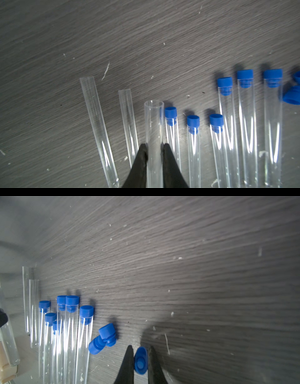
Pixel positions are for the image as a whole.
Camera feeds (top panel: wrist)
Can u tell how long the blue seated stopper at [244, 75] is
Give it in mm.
21 mm.
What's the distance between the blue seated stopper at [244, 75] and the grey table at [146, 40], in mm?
128 mm.
